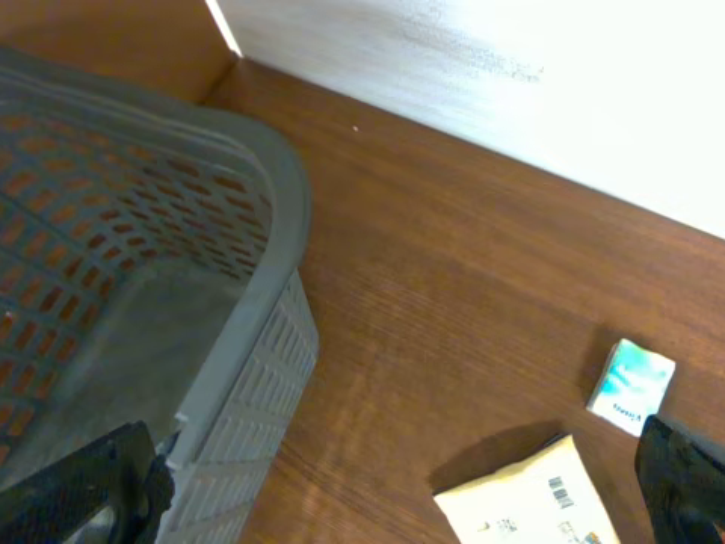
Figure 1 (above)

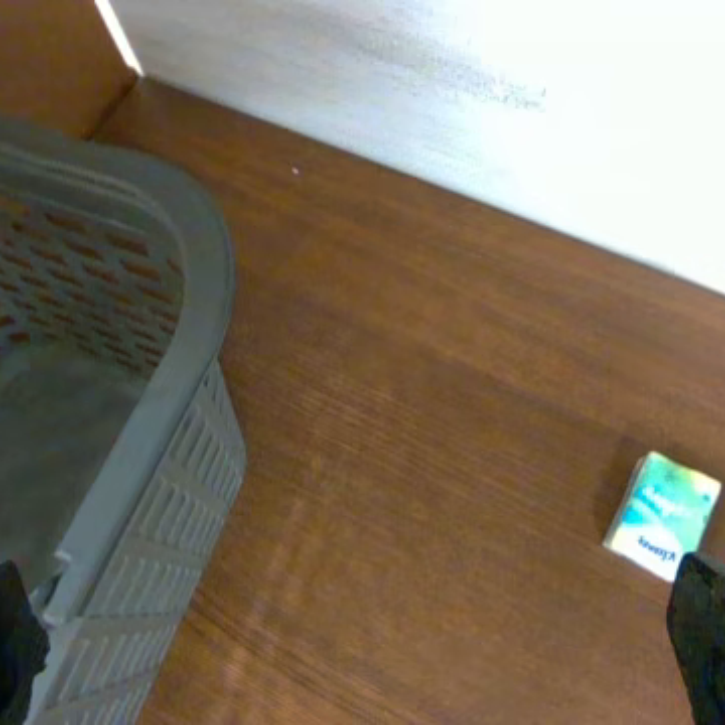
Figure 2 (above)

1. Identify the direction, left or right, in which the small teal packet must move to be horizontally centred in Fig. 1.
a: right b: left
b
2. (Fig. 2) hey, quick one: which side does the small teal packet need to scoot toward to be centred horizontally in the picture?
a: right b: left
b
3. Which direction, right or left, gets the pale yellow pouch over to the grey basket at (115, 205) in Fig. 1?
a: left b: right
a
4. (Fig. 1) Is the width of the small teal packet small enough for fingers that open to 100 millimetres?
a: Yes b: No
a
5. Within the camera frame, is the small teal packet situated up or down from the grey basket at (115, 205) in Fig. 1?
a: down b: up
a
